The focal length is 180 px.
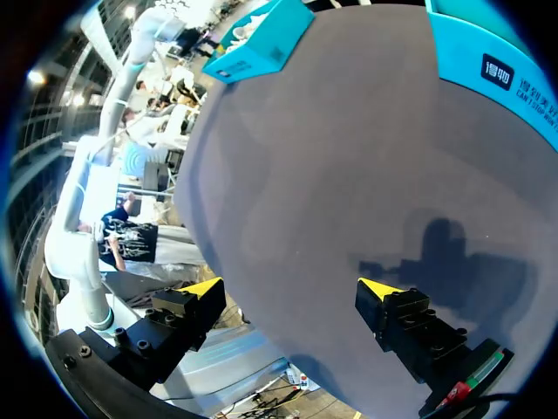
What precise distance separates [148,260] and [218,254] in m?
1.184

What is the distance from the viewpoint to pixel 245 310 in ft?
1.373

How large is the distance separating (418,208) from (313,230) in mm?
177

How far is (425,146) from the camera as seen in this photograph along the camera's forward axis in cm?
20.2

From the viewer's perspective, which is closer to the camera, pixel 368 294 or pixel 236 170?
pixel 368 294

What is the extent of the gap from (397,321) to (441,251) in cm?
20.3

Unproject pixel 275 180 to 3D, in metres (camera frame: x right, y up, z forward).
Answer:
(-0.034, 0.072, 0.380)

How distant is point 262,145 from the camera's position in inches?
16.30

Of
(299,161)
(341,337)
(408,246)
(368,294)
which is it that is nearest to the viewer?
(368,294)

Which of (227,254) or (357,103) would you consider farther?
(227,254)

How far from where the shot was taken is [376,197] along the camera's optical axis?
9.86 inches

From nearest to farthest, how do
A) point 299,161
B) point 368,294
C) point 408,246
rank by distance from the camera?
point 368,294 → point 408,246 → point 299,161

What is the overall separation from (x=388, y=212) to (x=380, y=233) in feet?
0.106

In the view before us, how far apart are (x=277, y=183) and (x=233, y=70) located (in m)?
0.466

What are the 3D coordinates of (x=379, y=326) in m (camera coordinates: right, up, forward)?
(0.043, -0.055, 0.070)

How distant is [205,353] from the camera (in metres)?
0.452

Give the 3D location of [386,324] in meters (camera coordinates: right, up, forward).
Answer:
(0.044, -0.051, 0.065)

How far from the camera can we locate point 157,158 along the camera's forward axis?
2481 millimetres

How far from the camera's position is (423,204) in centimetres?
20.5

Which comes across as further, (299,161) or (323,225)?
(299,161)

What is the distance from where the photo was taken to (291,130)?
0.361 m

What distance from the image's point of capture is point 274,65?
1.269 feet

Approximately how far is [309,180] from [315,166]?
0.027 metres
